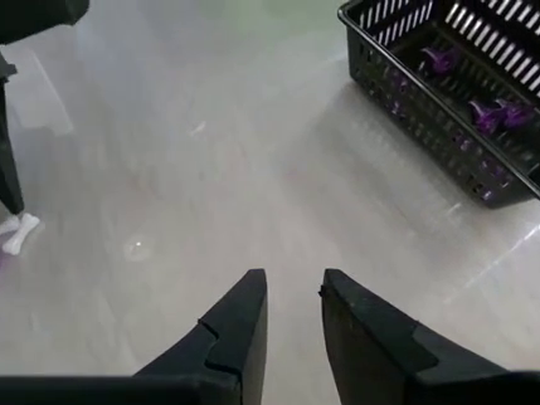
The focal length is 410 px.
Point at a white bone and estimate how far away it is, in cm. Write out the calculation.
Location: (30, 220)
Opposite edges: (8, 253), (33, 215)
Apparent size = √((33 - 8)² + (253 - 215)²) = 45 px
Real size ≈ 2.5 cm
Depth = focal length · real size / apparent size = 410 · 2.5 / 45 = 22.8 cm
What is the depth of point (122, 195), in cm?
24.5
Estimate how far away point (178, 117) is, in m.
0.266
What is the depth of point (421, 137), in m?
0.250
